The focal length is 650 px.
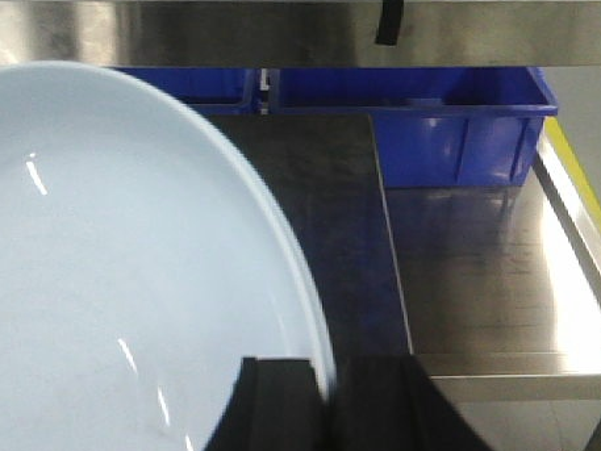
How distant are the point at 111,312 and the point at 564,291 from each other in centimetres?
95.6

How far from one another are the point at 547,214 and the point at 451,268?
0.771ft

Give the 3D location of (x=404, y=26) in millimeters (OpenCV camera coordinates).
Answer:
(86, -164, 534)

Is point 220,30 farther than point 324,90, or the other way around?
point 324,90

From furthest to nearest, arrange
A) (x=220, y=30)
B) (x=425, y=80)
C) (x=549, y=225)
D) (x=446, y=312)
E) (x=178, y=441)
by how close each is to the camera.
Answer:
(x=425, y=80) > (x=549, y=225) > (x=446, y=312) > (x=220, y=30) > (x=178, y=441)

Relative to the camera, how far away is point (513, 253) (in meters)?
1.074

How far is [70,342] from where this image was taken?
167mm

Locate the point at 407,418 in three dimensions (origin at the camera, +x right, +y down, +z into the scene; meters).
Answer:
(0.016, 0.028, 0.095)

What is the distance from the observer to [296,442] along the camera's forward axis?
91mm

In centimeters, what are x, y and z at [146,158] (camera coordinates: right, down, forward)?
(-3.7, -1.6, 16.0)

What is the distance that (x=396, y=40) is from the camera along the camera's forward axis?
541 millimetres

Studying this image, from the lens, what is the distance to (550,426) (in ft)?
4.129

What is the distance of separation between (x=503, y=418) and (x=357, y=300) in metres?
1.002

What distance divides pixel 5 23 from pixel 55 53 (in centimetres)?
4.1

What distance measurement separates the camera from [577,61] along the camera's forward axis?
0.537 meters

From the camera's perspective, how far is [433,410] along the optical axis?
95 millimetres

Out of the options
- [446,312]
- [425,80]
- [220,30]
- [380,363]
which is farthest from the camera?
[425,80]

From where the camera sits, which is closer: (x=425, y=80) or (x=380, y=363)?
(x=380, y=363)

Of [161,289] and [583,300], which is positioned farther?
[583,300]

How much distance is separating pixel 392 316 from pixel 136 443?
0.254 m

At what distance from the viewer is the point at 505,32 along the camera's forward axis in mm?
538

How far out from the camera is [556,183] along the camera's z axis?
1189 millimetres
